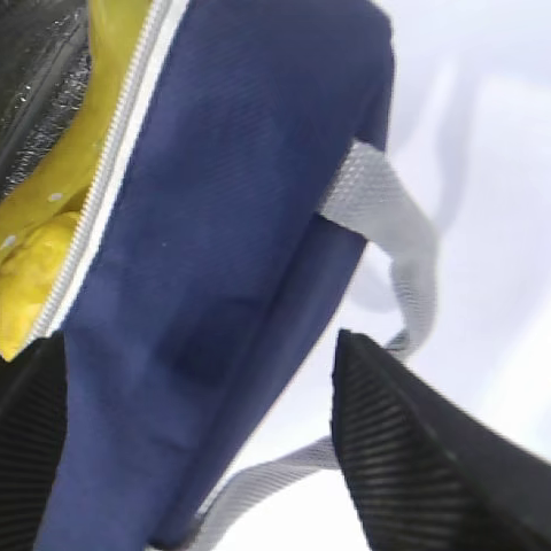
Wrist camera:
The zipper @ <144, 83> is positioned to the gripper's left.
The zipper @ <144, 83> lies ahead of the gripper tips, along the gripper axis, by 31 mm.
